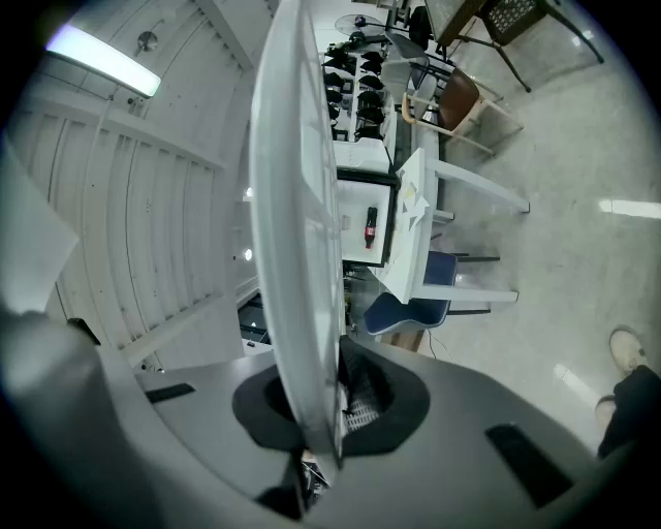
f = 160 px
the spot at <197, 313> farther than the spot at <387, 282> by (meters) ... 0.88
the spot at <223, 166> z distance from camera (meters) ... 1.69
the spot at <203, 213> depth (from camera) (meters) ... 1.71
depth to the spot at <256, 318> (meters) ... 4.73
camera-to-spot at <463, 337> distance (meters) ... 0.96
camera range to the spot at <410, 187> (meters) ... 0.54
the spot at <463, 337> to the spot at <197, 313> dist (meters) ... 2.87
